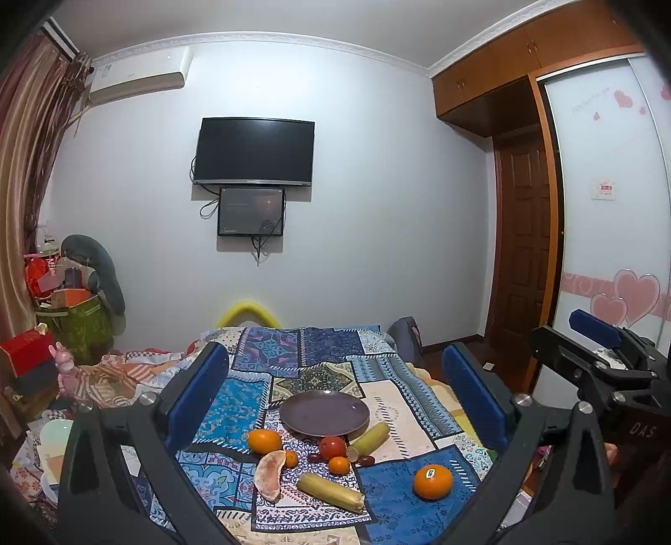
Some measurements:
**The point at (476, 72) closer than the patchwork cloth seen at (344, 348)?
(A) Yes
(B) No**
B

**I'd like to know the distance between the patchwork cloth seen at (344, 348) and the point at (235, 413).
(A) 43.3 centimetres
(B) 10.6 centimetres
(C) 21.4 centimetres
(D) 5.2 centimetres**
A

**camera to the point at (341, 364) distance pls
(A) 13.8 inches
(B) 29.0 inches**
B

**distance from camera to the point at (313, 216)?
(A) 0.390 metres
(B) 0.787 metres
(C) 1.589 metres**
C

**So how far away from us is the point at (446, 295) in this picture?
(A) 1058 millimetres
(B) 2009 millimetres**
B

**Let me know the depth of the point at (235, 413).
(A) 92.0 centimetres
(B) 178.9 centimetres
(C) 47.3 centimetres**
C

